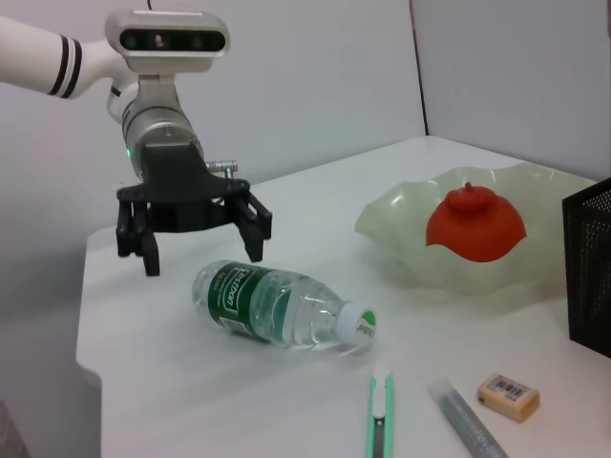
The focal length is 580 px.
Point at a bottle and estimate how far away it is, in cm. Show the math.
Location: (283, 307)
Endpoints: (277, 342), (291, 271)
Size in the image = sqrt((291 - 277)^2 + (342 - 271)^2) = 72 px
Actual size ≈ 5.9 cm
Depth = focal length * actual size / size in the image = 580 * 5.9 / 72 = 47.5 cm
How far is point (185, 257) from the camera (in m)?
0.727
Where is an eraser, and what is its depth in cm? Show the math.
Location: (514, 400)
Endpoints: (501, 412), (515, 382)
Size in the image = sqrt((515 - 501)^2 + (412 - 382)^2) = 33 px
Actual size ≈ 2.2 cm
Depth = focal length * actual size / size in the image = 580 * 2.2 / 33 = 38.7 cm
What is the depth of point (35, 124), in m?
0.841
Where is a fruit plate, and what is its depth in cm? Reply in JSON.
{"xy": [395, 219], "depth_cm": 61.3}
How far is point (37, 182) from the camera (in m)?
0.857
